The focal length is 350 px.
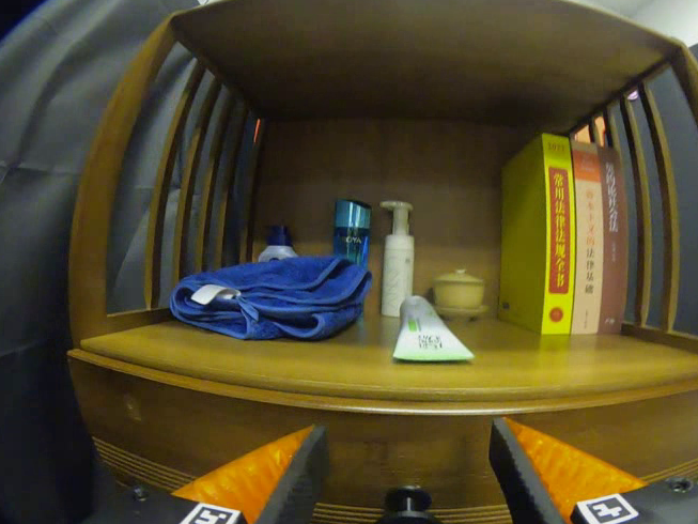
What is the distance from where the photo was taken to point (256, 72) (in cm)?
40.4

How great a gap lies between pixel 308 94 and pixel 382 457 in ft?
1.74

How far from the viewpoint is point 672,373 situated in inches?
5.99

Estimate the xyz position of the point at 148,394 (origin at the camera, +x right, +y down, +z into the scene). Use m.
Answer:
(-0.141, 0.096, 0.193)

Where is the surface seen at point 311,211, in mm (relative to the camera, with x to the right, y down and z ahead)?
(-62, -94, 559)

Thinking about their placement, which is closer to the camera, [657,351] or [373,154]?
[657,351]

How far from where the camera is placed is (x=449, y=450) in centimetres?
15.8

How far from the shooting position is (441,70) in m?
0.38

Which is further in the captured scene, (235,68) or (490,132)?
(490,132)

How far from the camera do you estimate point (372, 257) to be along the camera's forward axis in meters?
0.54

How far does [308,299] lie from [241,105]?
0.39 meters

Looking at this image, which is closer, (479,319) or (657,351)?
(657,351)

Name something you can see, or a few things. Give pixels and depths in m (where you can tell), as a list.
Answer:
- round dark knob (407,519)
- folded blue towel (276,298): 0.301 m
- small lidded jar (459,290): 0.446 m
- countertop (568,358): 0.226 m

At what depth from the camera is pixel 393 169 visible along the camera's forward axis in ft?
1.78

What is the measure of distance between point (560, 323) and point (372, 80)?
43.7cm

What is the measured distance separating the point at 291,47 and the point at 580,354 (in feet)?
1.60

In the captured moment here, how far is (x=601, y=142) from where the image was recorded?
1.297 feet

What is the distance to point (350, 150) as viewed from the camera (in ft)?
1.82
